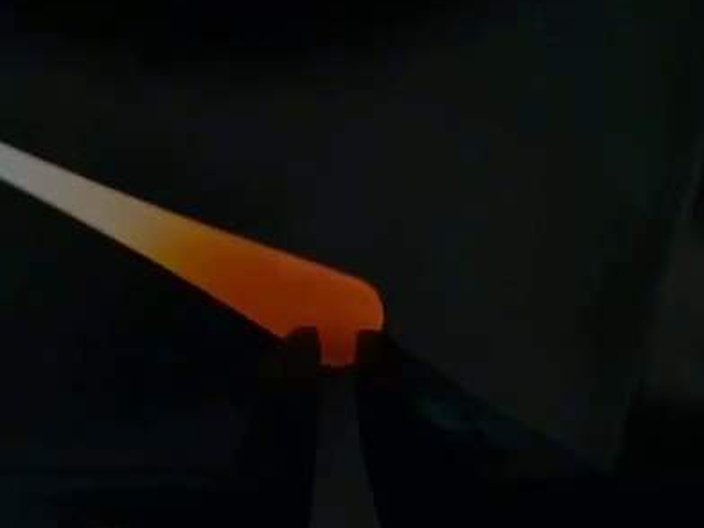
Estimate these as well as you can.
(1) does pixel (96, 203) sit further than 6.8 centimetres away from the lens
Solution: Yep
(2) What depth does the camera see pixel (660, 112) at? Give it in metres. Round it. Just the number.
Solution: 0.15
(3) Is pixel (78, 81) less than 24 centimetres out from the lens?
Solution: Yep
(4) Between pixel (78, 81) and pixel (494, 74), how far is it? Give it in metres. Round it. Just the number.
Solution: 0.09
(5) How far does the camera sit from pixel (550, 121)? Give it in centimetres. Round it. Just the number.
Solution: 14
